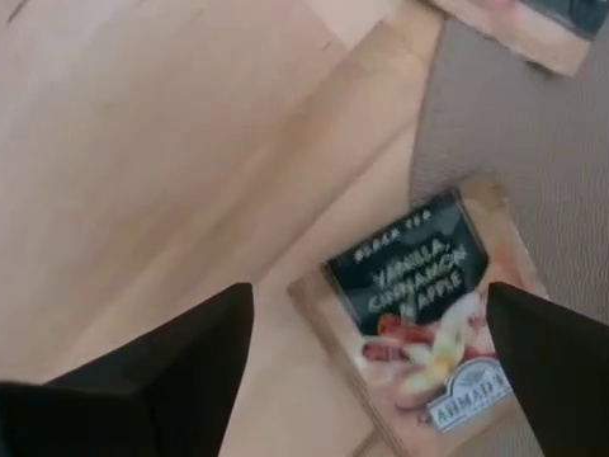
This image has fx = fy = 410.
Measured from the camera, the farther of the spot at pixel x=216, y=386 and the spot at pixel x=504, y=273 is the spot at pixel x=504, y=273.
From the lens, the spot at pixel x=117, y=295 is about 11.3 cm away.
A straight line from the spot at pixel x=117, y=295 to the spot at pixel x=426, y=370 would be 9.0 cm long.
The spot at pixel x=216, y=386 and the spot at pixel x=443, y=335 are 6.8 cm apart.
